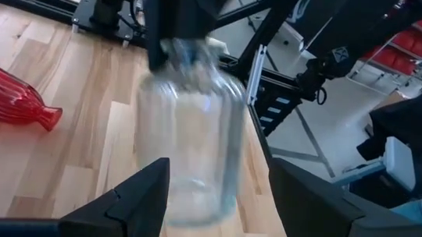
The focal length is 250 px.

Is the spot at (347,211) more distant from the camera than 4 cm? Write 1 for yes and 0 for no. 1
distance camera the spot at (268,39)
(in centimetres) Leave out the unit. 64.5
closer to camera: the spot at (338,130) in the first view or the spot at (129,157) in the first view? spot at (129,157) in the first view
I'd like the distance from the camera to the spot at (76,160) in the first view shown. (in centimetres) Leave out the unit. 34.0
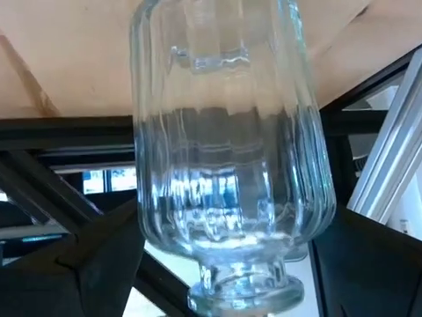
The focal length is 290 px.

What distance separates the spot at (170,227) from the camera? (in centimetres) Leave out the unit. 7.9
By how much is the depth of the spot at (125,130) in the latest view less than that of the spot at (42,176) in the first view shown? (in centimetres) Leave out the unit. 11.4
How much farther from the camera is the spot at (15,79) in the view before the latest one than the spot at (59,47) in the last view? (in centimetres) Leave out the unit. 21.1
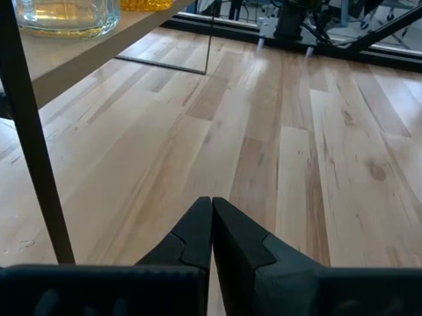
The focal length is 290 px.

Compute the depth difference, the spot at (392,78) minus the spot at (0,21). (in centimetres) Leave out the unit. 51.9
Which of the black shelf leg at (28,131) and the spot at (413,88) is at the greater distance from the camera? spot at (413,88)
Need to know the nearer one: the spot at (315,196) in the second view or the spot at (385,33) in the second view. spot at (315,196) in the second view
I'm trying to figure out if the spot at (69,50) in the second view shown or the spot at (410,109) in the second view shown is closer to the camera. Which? spot at (69,50) in the second view shown
